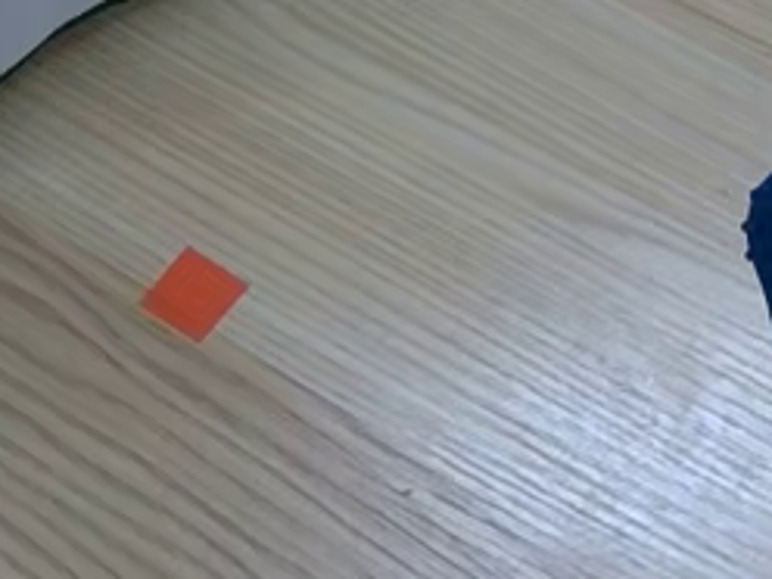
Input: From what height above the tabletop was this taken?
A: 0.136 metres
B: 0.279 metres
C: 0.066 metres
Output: B: 0.279 metres
